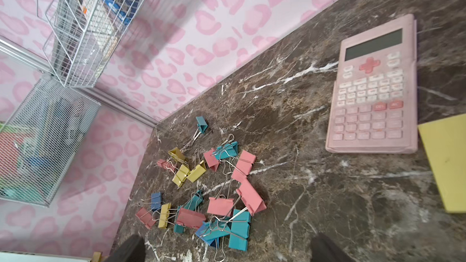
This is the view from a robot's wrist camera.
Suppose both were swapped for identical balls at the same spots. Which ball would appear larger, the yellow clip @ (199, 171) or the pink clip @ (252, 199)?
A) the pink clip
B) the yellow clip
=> A
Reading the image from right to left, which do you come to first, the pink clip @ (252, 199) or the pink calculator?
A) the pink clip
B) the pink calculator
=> B
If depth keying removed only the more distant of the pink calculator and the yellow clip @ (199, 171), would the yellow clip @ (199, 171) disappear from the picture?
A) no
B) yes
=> B
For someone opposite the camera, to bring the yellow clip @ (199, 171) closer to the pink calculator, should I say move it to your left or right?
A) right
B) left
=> B
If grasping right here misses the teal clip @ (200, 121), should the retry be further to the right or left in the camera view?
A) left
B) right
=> A
